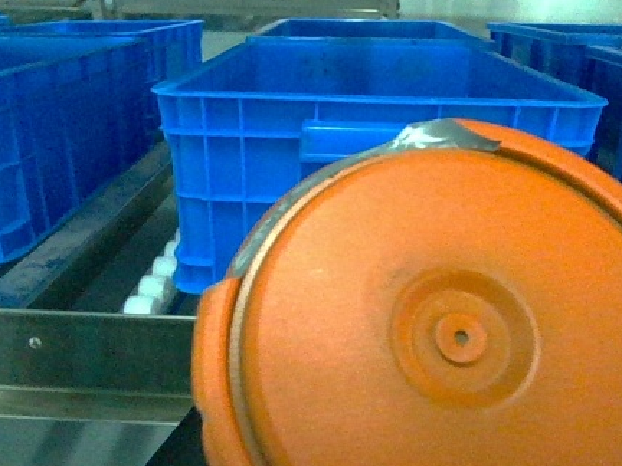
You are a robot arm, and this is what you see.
Relative to the camera, the point at (262, 399) sits at a depth of 7.4cm.
The distance between the lens and the point at (225, 236) is 44.3cm.
From the look of it, the point at (185, 465) is 7.6cm from the camera.
Between the point at (134, 168) and the point at (127, 350), the one lying at greater depth is the point at (134, 168).
The point at (455, 350) is at a depth of 7.7cm.
The point at (497, 348) sits 7.7cm from the camera.
